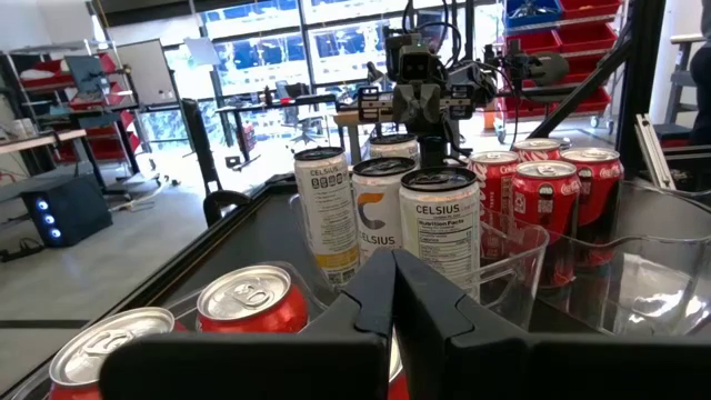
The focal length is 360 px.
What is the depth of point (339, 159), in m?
0.396
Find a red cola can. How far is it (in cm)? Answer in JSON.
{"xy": [547, 182], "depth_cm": 35.5}
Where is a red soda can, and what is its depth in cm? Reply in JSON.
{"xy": [78, 361], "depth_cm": 18.5}
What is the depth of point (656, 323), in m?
0.310
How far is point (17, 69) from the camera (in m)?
3.315
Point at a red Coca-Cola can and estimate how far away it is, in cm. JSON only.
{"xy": [252, 301], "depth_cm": 23.1}
